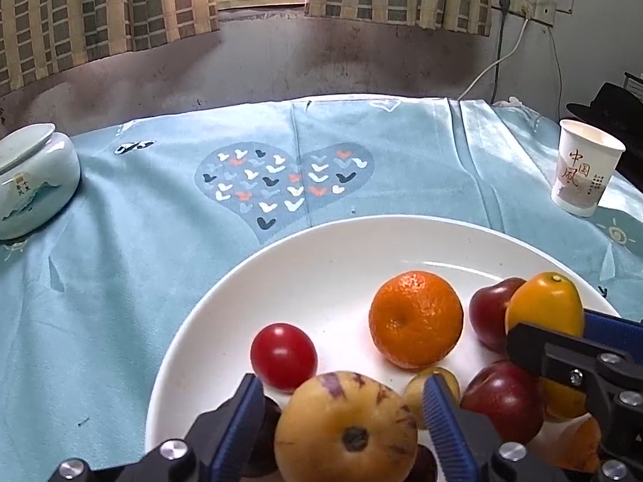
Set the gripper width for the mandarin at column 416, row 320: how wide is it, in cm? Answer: Around 4.5 cm
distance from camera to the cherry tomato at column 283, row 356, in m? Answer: Around 0.155 m
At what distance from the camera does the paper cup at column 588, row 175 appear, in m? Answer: Around 0.276 m
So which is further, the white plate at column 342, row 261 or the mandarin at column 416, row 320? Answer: The white plate
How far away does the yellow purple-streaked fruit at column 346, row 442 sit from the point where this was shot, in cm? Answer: Around 10.0 cm
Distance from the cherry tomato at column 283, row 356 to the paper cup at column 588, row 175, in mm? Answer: Around 317 mm
